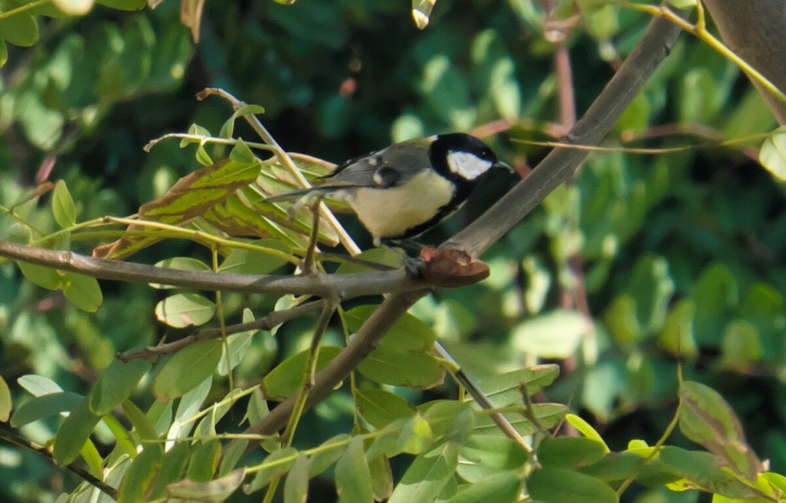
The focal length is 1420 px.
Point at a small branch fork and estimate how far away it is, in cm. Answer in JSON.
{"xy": [228, 331], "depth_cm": 75.2}
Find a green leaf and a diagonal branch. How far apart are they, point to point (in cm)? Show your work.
Green leaf: pixel (523, 423), depth ≈ 77.8 cm
Diagonal branch: pixel (502, 211), depth ≈ 77.1 cm
Gap in the image plane ≈ 11.7 cm
Depth gap = 77.8 - 77.1 = 0.7 cm
Straight-line distance = sqrt(gap in the image plane^2 + depth gap^2) = sqrt(11.7^2 + 0.7^2) = 11.7 cm
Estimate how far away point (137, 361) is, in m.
0.739
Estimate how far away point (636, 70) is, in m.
0.815
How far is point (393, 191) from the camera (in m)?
1.140
